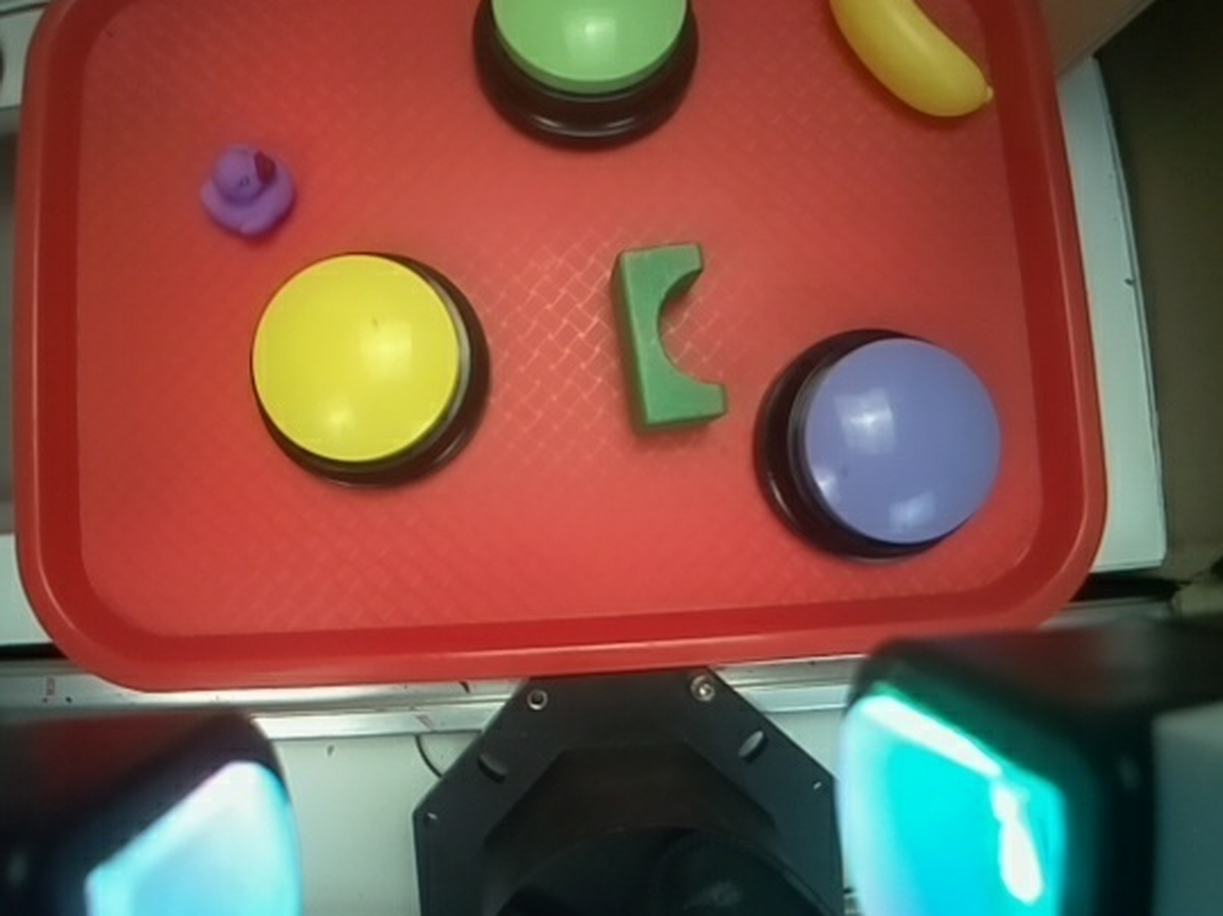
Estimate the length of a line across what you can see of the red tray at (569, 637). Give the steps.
Physical size ≈ 40.1 cm
Edges: (17, 310), (1085, 310)
Apparent size = 1085 − 17 = 1068 px
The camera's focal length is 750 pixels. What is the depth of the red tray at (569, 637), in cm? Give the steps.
Distance = focal length × physical size / apparent size = 750 × 40.1 / 1068 = 28.2 cm
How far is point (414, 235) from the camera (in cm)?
28.5
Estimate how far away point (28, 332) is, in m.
0.264
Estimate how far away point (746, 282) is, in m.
0.288
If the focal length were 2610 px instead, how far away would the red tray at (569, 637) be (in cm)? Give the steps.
Distance = focal length × physical size / apparent size = 2610 × 40.1 / 1068 = 98.0 cm
